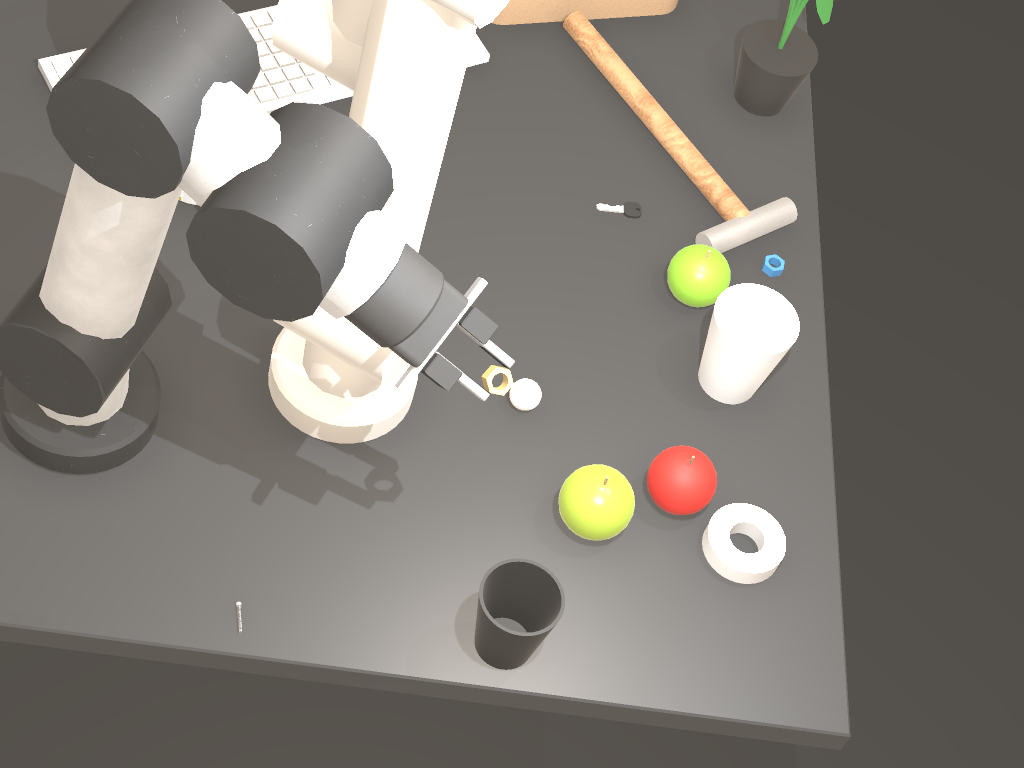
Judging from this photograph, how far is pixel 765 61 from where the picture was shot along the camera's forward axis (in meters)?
1.992

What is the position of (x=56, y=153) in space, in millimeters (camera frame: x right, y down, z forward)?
(-429, -217, 1838)

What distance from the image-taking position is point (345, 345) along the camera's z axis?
1.616 m

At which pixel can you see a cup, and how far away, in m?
[518,609], 1.630 m

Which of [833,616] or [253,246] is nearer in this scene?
[253,246]

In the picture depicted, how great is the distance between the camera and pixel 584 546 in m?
1.702

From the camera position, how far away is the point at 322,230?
1.284 meters

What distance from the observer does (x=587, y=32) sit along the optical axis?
2.036 metres

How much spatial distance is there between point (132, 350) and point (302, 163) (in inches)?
13.34

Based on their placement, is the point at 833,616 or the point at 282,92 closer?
the point at 833,616

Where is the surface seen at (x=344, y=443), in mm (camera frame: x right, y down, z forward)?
(-147, 52, 1715)

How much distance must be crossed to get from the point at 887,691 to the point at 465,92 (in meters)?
1.233

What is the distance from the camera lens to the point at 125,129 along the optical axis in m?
1.285

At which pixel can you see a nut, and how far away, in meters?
[775, 262], 1.930 meters

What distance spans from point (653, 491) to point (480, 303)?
0.259 m

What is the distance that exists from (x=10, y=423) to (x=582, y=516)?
1.595 feet

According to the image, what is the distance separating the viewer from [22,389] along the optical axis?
1.582m

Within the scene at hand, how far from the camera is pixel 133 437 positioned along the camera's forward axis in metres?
1.638
